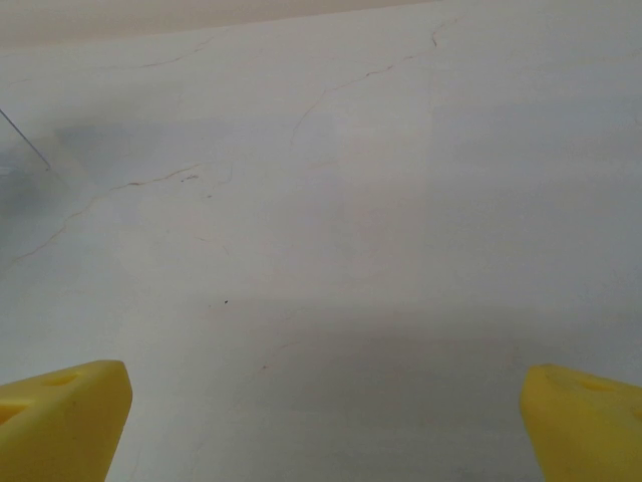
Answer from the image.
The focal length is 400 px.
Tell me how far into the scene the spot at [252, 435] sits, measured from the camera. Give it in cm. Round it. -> 15 cm.
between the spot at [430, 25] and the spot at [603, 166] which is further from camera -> The spot at [430, 25].
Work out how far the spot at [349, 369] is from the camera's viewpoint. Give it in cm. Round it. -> 16 cm.
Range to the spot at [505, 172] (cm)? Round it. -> 22 cm.
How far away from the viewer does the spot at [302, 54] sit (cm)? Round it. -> 34 cm.
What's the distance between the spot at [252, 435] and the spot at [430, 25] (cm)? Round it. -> 34 cm.
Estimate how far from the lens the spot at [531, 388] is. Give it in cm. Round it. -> 9 cm.
